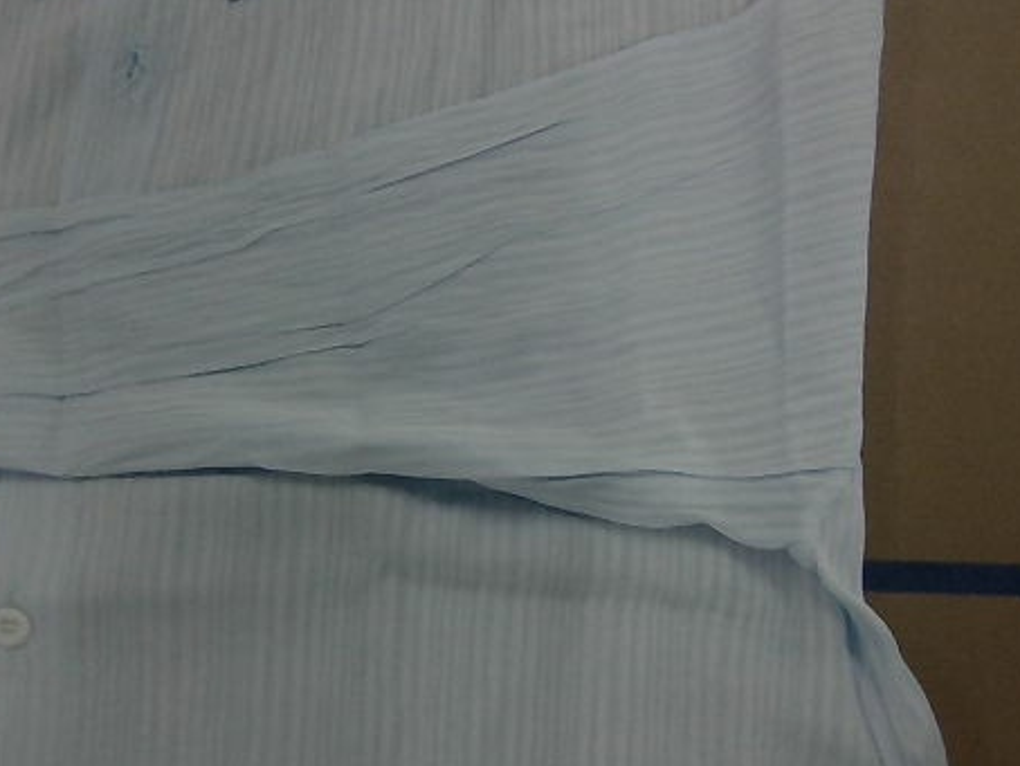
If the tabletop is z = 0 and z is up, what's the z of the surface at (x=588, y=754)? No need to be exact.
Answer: Its height is 0 cm.
